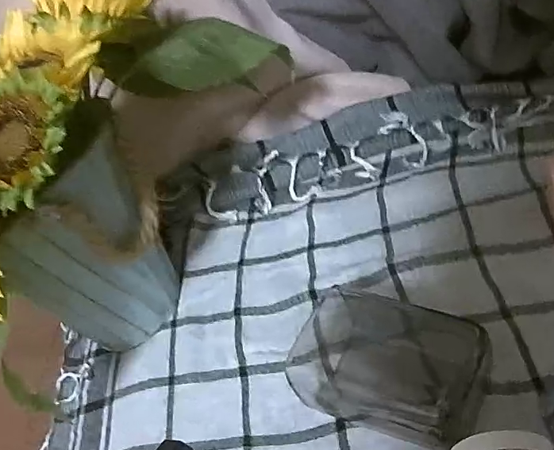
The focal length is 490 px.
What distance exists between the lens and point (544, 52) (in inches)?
14.60

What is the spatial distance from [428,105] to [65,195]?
0.995ft

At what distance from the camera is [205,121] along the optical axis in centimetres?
45.0

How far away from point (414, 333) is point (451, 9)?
27.3 centimetres

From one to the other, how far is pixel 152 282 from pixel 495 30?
351mm

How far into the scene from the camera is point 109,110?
0.32 m

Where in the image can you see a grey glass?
[390, 371]

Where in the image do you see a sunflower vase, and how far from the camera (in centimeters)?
(89, 259), 32.0 centimeters

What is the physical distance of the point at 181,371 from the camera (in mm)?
348

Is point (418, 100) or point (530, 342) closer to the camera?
point (530, 342)

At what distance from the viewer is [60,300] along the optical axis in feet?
1.07

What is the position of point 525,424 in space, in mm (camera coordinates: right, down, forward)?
(130, 106, 220)

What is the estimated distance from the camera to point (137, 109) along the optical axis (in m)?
0.42

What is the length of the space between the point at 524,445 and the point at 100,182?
0.29 m

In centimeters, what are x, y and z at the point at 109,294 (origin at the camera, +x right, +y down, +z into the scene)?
(-12.6, 4.6, 34.5)

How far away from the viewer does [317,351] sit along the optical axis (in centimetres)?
31.1

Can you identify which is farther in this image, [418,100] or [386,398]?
[418,100]

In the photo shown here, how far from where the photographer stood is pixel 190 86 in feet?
1.04

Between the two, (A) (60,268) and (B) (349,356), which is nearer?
(B) (349,356)
